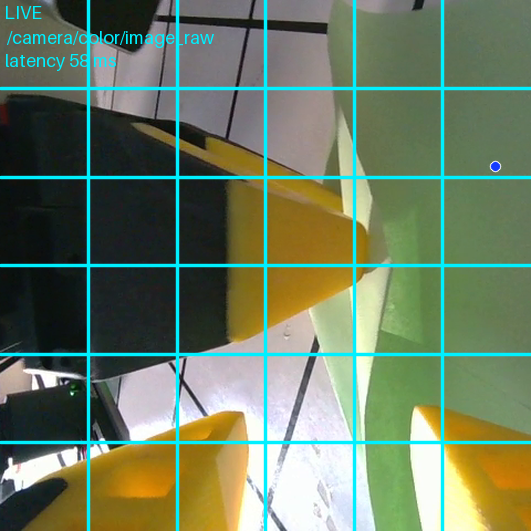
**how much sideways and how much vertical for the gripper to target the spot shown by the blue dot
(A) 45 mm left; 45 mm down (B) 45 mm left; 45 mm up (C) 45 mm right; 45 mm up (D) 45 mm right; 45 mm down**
C

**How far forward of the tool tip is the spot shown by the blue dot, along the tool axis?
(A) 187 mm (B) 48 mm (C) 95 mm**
B

